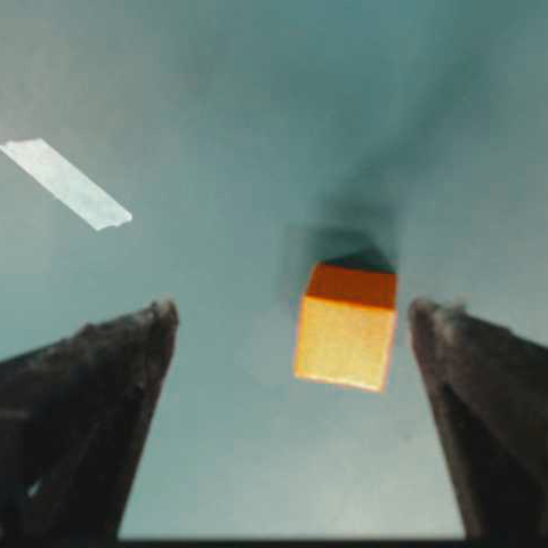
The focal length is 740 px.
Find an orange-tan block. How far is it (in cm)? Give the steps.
Location: (348, 305)
Opposite edges: (338, 382), (354, 269)
Apparent size = sqrt((354 - 338)**2 + (382 - 269)**2) = 114 px
Actual size ~ 3.0 cm
Depth = focal length * actual size / apparent size = 740 * 3.0 / 114 = 19.5 cm
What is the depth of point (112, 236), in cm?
20.0
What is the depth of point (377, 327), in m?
0.182
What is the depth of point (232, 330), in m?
0.210
